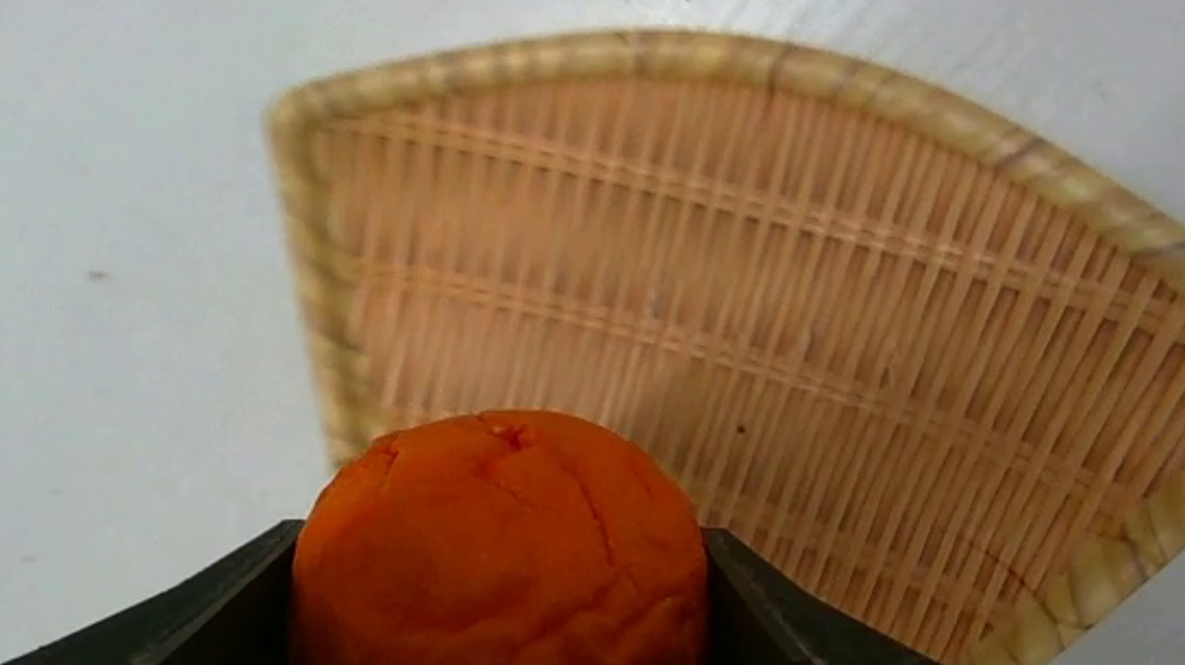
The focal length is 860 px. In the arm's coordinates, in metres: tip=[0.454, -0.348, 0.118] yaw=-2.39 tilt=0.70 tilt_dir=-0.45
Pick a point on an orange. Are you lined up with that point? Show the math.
Orange: at (499, 624)
Where the gripper would land, going straight down: (503, 545)
Error right in the image: about 0.013 m
Error up in the image: about 0.003 m
Image right, in the arm's axes = (cos(yaw), sin(yaw)) = (cos(-2.39), sin(-2.39)) = (-0.731, -0.683)
Image up, in the arm's axes = (-sin(yaw), cos(yaw)) = (0.683, -0.731)
Move = error right * image right + error up * image up = 0.013 * (-0.731, -0.683) + 0.003 * (0.683, -0.731) = (-0.007, -0.011) m
New position = tip + move = (0.454, -0.348) + (-0.007, -0.011) = (0.447, -0.359) m
Length of the move = sqrt((-0.007)^2 + (-0.011)^2) = 0.013 m
Lined up (within 0.02 m)? 0.013 < 0.02, so yes
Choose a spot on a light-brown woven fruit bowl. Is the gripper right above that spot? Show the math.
Light-brown woven fruit bowl: at (925, 359)
Where the gripper would land, going straight down: (503, 545)
Error right in the image: about 0.075 m
Error up in the image: about 0.024 m
Image right, in the arm's axes = (cos(yaw), sin(yaw)) = (cos(-2.39), sin(-2.39)) = (-0.731, -0.683)
Image up, in the arm's axes = (-sin(yaw), cos(yaw)) = (0.683, -0.731)
Move = error right * image right + error up * image up = 0.075 * (-0.731, -0.683) + 0.024 * (0.683, -0.731) = (-0.038, -0.069) m
New position = tip + move = (0.454, -0.348) + (-0.038, -0.069) = (0.416, -0.417) m
Length of the move = sqrt((-0.038)^2 + (-0.069)^2) = 0.079 m
Lined up (within 0.02 m)? 0.079 >= 0.02, so no
